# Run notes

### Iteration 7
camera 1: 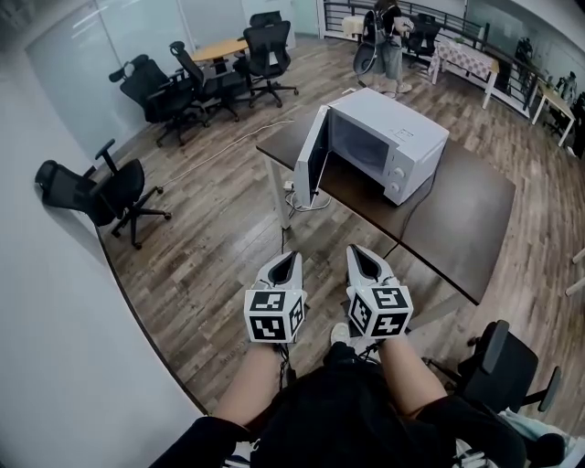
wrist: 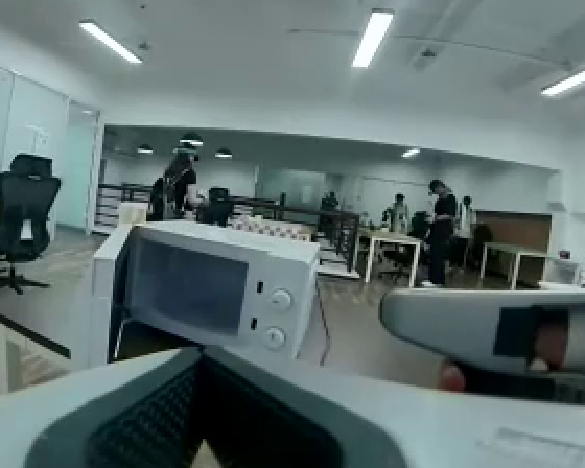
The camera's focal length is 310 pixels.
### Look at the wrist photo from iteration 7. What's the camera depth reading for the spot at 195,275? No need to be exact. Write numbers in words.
Sixty-eight centimetres.


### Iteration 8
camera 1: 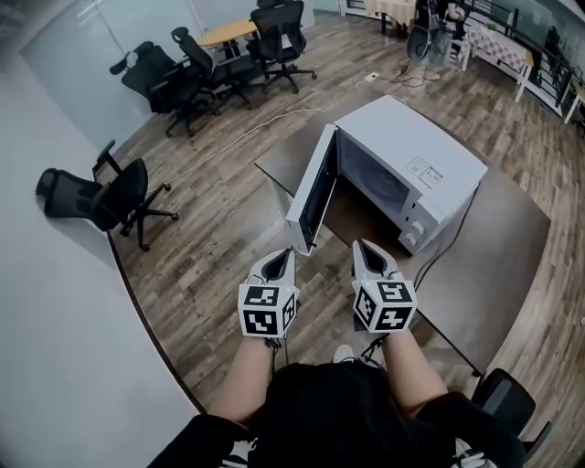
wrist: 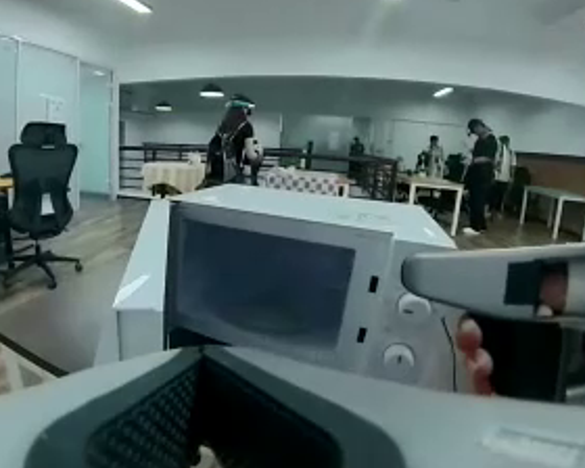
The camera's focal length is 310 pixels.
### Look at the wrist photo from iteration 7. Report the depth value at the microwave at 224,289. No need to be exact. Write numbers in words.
Sixty-seven centimetres.

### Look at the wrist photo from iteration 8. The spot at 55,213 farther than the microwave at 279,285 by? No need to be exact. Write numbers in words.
One hundred forty centimetres.

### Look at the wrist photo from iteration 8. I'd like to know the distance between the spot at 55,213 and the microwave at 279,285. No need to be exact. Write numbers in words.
Two hundred twenty-two centimetres.

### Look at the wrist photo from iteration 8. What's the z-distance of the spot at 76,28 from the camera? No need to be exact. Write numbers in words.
Three hundred twenty-two centimetres.

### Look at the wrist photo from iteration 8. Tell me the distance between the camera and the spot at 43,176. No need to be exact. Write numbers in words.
One hundred sixty-nine centimetres.

